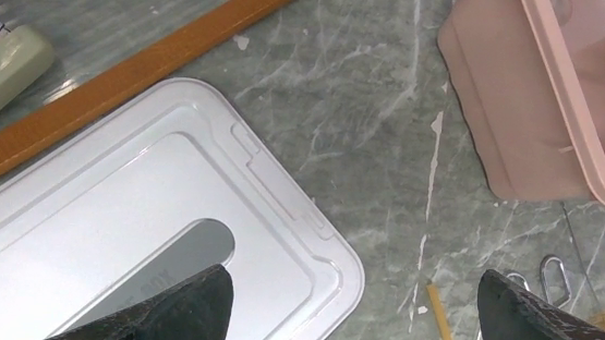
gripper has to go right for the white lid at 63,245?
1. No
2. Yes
1
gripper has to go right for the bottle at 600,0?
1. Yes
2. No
1
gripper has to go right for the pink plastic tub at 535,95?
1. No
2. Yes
2
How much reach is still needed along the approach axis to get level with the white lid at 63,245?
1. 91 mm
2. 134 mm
1
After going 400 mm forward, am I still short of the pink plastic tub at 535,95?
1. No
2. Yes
1
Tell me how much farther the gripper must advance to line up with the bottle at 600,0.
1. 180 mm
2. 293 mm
2
